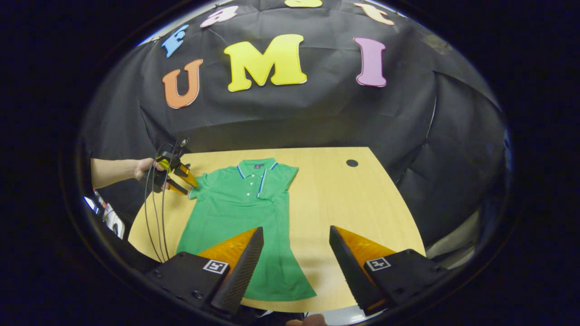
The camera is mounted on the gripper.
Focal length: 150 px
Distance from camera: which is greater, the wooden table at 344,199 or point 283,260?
The wooden table at 344,199

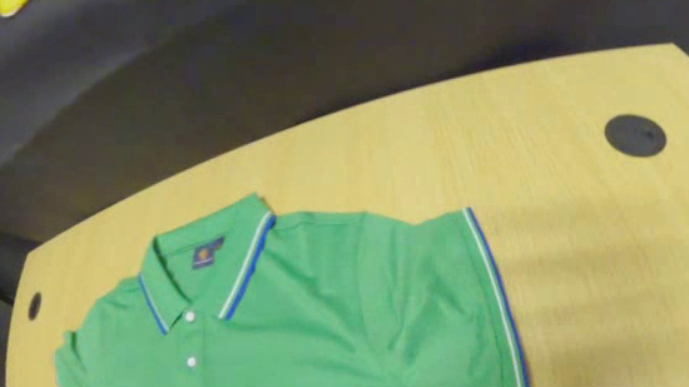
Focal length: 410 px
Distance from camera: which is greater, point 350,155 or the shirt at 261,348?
Point 350,155

